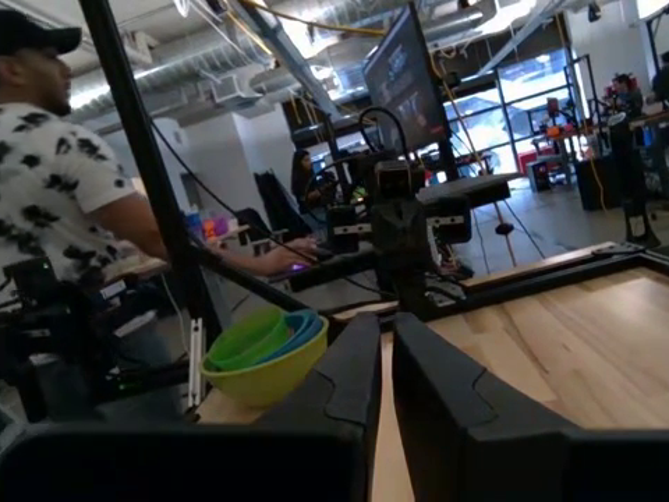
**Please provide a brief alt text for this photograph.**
Wrist-camera view of a robotics workspace

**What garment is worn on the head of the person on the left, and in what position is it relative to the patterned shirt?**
A black cap, above the shirt

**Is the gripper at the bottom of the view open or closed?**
The gripper appears closed or very nearly closed, with only a narrow gap between its fingers.

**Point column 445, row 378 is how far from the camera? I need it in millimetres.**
73 mm

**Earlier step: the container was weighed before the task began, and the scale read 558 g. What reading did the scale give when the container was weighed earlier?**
558 g

